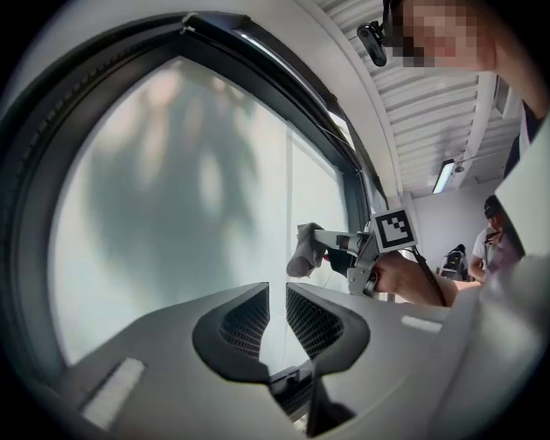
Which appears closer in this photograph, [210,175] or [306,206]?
[210,175]

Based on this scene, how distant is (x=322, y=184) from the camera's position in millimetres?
456

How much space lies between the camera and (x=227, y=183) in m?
0.219

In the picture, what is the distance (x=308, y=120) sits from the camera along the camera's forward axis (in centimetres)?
35.9

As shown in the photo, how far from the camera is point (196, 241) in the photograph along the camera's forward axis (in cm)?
17.2

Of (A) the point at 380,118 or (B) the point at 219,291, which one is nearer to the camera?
(B) the point at 219,291

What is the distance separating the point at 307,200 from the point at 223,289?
30.4cm

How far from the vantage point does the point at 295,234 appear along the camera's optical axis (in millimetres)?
314

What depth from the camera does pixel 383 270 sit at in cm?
18.1

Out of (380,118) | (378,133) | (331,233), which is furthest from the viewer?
(378,133)

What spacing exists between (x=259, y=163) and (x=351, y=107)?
4.547 ft

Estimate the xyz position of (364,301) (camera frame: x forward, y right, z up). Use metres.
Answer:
(0.064, 0.054, -0.050)

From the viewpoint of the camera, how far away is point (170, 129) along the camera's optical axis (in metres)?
0.157

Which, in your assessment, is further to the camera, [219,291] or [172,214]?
[219,291]

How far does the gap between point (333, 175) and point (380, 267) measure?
47.3 centimetres

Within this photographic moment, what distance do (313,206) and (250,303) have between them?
13.68 inches

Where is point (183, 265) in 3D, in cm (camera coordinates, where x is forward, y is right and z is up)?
(15.4, -12.5, -6.3)

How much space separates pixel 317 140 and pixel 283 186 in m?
0.299

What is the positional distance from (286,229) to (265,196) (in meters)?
0.086

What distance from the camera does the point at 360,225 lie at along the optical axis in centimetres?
51.6

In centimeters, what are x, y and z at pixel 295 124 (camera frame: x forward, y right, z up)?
(39.6, 7.0, 33.4)

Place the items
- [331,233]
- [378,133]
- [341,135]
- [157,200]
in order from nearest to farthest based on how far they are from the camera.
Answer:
[157,200] < [331,233] < [341,135] < [378,133]

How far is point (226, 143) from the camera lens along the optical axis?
0.740 ft
